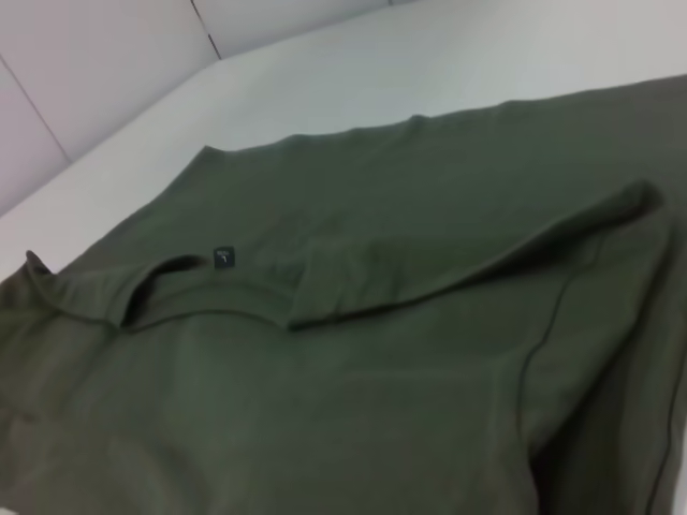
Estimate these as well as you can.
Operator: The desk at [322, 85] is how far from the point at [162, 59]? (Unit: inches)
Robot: 18 inches.
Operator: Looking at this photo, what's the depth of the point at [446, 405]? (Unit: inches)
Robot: 11 inches.
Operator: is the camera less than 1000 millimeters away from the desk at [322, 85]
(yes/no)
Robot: Yes.
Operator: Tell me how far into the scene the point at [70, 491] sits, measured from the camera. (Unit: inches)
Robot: 13 inches.
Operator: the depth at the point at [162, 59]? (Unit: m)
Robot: 1.12 meters.
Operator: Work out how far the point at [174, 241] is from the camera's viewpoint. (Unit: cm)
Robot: 56 centimeters.
